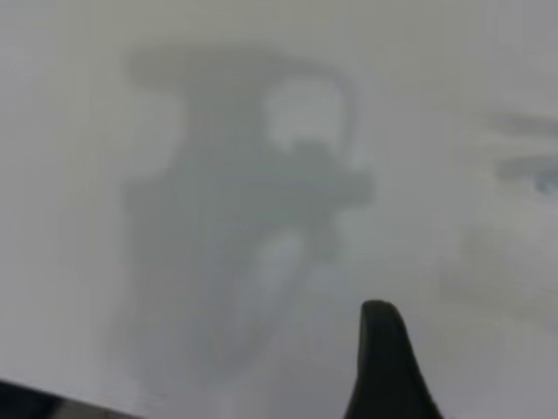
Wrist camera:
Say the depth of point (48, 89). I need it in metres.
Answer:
0.329 metres.
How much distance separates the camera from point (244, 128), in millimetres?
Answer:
342 millimetres.
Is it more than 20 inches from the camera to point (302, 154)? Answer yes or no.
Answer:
No.
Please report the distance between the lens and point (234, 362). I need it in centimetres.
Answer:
36.9 centimetres.
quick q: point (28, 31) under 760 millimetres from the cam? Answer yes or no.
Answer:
Yes.
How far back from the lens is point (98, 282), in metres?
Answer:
0.351 metres.
